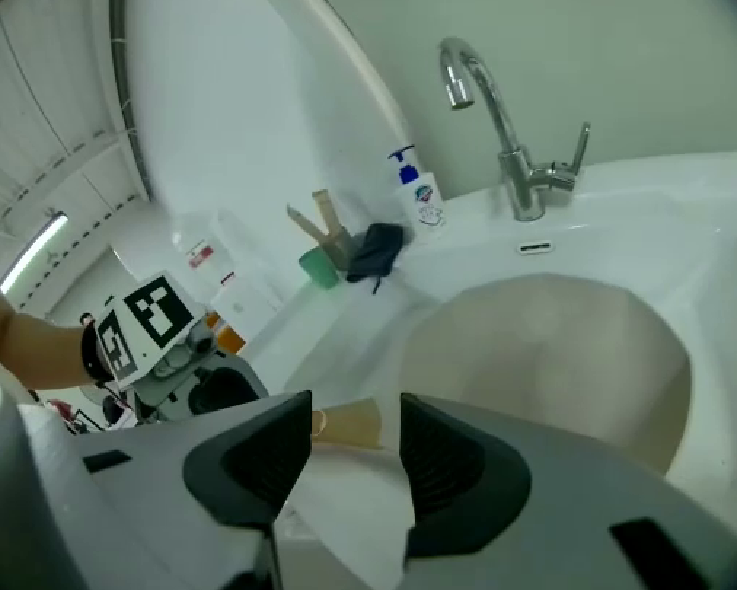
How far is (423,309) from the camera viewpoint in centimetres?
44.8

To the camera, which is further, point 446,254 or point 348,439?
point 446,254

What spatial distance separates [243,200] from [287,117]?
527 millimetres

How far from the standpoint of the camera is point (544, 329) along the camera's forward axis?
272 mm

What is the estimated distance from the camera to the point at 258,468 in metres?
0.059

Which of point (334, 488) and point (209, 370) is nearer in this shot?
point (334, 488)

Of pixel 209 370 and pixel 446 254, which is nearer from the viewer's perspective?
pixel 209 370

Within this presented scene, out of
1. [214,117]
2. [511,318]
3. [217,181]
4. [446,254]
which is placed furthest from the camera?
[217,181]

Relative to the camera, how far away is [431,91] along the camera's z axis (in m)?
0.377

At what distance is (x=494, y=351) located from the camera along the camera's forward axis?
0.298 m

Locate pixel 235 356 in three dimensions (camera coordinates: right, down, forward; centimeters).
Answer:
(-15.6, 7.3, 22.8)

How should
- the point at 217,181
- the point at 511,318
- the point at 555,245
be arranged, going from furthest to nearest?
the point at 217,181 → the point at 511,318 → the point at 555,245

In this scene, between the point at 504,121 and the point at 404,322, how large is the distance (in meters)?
0.379

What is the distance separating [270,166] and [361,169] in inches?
14.08

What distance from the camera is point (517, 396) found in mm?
236

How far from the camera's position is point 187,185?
1.103 meters

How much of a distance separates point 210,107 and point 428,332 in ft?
3.310

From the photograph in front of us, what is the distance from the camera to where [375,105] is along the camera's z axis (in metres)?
0.429

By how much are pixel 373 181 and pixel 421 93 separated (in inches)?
9.64

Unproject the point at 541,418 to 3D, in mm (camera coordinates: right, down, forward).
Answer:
(199, 143, 199)

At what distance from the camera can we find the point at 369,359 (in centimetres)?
39.5

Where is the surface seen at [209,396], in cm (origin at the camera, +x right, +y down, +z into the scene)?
(-17.2, 11.3, 19.4)

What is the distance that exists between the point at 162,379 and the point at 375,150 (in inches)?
20.15
